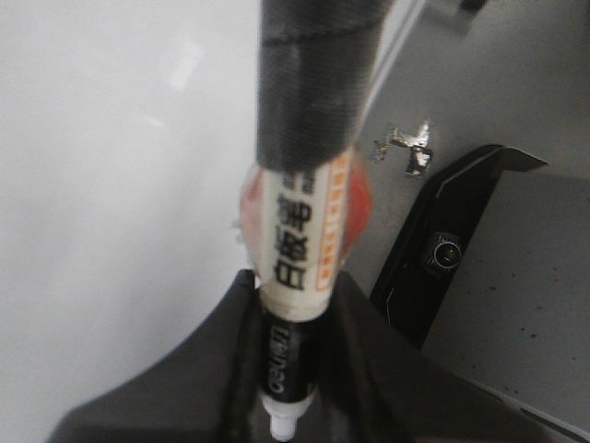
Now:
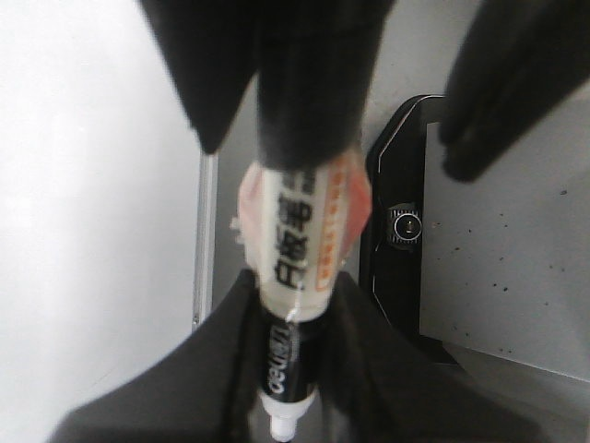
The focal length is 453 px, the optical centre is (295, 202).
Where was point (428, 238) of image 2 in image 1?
[463, 271]
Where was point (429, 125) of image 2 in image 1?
[505, 171]
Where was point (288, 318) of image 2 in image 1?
moved
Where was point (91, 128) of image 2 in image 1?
hidden
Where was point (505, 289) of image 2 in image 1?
[533, 335]
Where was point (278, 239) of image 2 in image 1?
moved
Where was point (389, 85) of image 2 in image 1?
[476, 124]
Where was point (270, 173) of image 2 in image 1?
moved
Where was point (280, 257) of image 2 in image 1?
moved
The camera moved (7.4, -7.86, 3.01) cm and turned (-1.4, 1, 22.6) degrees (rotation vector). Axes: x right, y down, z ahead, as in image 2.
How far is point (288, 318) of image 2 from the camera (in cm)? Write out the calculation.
In image 1: it moved, so can't triangulate
Depth ~ 8.8 cm
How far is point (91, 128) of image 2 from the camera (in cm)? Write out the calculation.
In image 1: hidden, so can't triangulate
Depth ~ 23.9 cm
